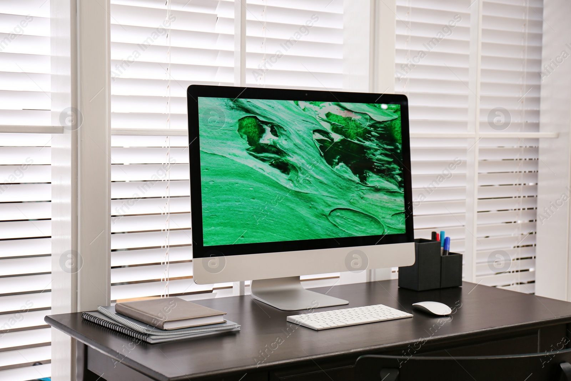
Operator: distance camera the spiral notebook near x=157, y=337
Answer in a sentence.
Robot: It's roughly 1.74 m from the lens.
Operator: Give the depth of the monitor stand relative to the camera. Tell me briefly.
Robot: Approximately 2.11 m.
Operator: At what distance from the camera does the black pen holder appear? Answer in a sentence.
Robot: It's about 2.30 m away.
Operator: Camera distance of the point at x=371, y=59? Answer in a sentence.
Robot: The camera is 2.49 m from the point at x=371, y=59.
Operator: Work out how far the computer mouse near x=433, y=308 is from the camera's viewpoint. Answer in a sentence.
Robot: That's 2.00 m.
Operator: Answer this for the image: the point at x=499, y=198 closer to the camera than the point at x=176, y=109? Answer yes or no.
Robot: no
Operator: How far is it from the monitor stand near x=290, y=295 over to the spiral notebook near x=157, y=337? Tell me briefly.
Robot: Straight line: 0.47 m.
